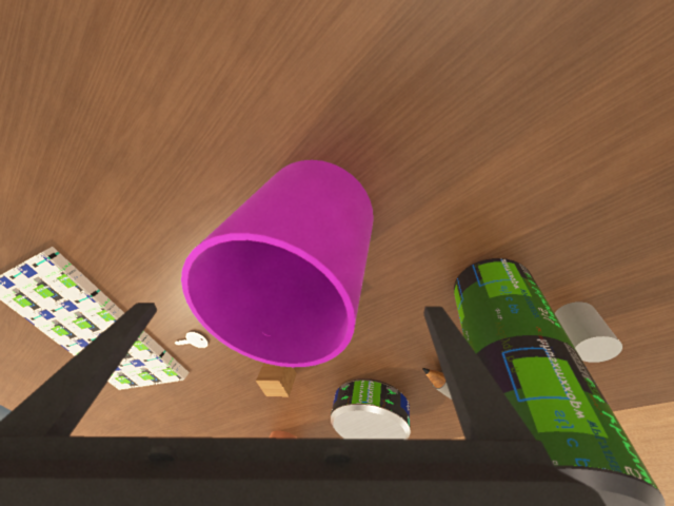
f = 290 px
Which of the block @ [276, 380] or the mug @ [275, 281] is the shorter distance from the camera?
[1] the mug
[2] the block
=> 1
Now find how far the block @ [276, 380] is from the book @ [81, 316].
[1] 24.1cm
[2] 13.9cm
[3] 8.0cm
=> 1
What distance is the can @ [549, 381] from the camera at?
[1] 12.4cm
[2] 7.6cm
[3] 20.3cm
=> 1
